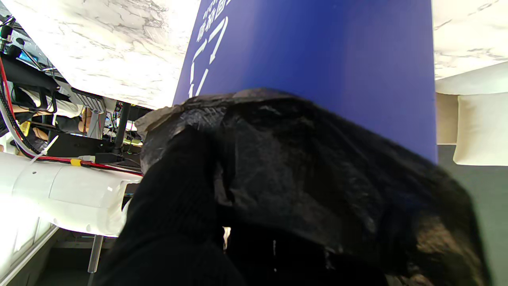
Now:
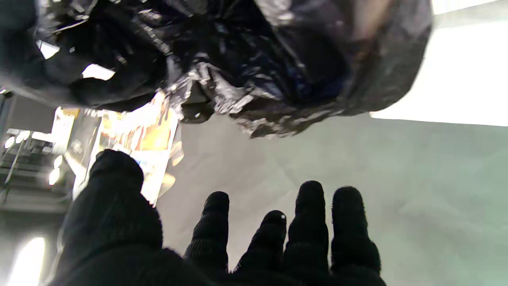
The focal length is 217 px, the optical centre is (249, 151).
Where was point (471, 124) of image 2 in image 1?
out of view
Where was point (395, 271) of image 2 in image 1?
out of view
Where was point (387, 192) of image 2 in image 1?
[499, 259]
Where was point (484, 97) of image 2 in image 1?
out of view
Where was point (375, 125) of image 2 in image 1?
[464, 175]
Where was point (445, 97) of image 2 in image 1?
out of view
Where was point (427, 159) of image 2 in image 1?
out of view
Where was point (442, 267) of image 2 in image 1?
out of view
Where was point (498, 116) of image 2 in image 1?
out of view
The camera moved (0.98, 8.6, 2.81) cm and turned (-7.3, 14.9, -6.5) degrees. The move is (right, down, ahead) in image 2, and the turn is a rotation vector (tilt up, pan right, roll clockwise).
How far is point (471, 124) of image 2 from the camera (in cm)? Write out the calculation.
Same point in image 1: out of view, so can't triangulate
Estimated depth ~ 38.8 cm
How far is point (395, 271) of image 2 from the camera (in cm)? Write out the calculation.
Same point in image 1: out of view, so can't triangulate
Estimated depth ~ 40.0 cm
